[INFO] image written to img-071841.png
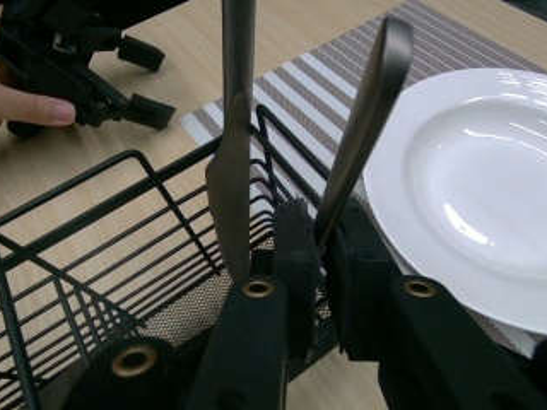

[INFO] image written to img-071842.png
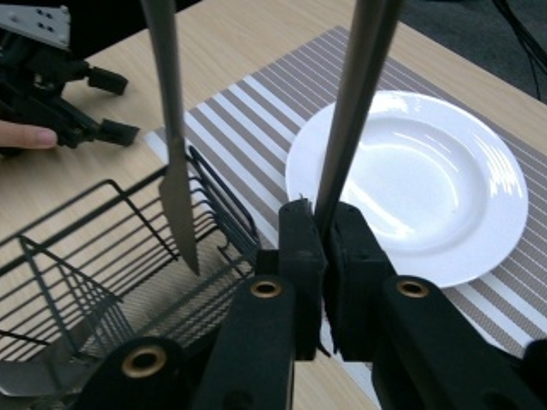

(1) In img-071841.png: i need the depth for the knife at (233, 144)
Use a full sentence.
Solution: Looking through the camera, the knife at (233, 144) is about 15.2cm away.
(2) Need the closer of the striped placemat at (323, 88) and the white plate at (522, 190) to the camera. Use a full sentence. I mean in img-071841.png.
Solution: Of the white plate at (522, 190) and the striped placemat at (323, 88), the one nearer the lens is the white plate.
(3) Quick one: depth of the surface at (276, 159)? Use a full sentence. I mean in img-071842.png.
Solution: In camera coordinates, the surface at (276, 159) has a depth of 38.9cm.
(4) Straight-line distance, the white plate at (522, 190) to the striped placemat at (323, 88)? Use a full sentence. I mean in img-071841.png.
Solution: In the real scene, the white plate at (522, 190) and the striped placemat at (323, 88) are separated by 18.8cm, point to point.
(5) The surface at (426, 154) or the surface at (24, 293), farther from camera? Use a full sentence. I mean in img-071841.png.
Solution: Between the surface at (24, 293) and the surface at (426, 154), the one that lies farther from the camera is the surface at (426, 154).
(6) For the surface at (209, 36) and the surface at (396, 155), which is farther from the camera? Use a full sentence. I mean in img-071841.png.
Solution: Of the surface at (209, 36) and the surface at (396, 155), the one with the larger depth is the surface at (209, 36).
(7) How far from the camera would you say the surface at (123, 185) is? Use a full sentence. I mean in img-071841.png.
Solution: The distance from the camera to the surface at (123, 185) is 30.9cm.
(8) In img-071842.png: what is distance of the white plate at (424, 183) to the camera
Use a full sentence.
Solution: The depth of the white plate at (424, 183) is 35.4cm.
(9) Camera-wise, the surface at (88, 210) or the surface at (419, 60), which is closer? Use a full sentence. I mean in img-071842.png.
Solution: From the camera's viewpoint, the closer of the surface at (88, 210) and the surface at (419, 60) is the surface at (88, 210).
